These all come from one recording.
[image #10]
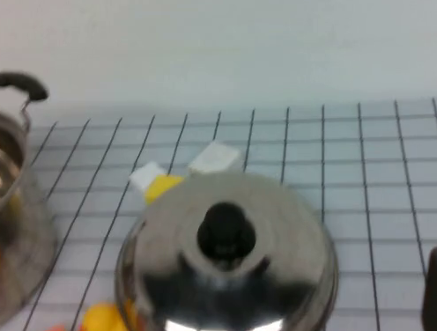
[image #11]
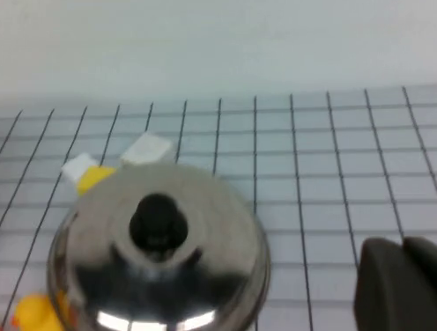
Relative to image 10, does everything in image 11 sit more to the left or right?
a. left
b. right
a

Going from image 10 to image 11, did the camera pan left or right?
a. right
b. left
a

